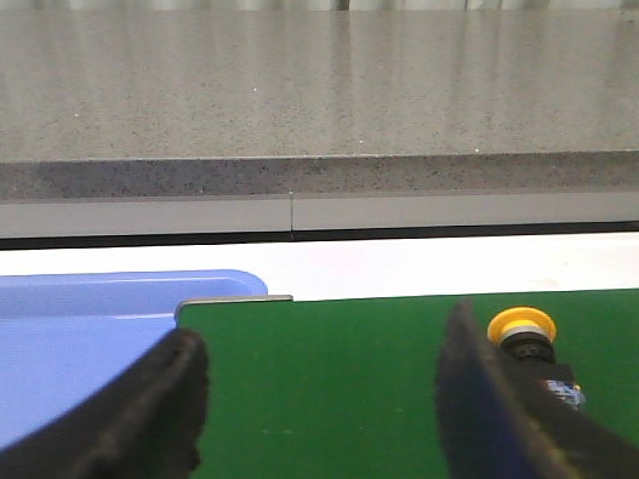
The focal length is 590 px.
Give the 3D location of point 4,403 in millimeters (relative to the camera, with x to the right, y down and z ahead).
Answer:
(-223, 116, 431)

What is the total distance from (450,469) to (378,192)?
1.577ft

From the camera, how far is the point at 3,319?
0.50 meters

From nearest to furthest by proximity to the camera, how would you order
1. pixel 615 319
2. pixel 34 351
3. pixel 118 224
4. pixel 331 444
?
pixel 331 444 < pixel 615 319 < pixel 34 351 < pixel 118 224

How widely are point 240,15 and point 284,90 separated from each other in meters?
0.42

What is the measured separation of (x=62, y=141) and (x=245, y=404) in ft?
1.23

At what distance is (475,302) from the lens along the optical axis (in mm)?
412

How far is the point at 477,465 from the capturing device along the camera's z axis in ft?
0.31

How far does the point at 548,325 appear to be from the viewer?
1.149ft

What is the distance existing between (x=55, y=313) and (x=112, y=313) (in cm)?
4.7

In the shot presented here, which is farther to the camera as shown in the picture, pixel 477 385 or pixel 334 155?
pixel 334 155

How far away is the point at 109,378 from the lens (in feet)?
1.48

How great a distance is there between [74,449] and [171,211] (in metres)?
0.54

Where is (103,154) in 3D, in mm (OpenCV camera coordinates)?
(-201, -79, 559)

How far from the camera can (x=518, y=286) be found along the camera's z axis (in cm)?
54.0

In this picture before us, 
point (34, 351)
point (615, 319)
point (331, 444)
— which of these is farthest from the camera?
point (34, 351)

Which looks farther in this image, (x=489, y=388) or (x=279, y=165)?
(x=279, y=165)

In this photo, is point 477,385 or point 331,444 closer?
point 477,385

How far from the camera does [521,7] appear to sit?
1077 millimetres

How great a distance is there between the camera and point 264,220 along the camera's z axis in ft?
1.97

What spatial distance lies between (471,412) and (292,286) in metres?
0.45

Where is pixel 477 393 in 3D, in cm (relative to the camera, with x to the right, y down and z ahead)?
(2.5, 2.5, 9.5)

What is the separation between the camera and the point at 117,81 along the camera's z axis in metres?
0.75
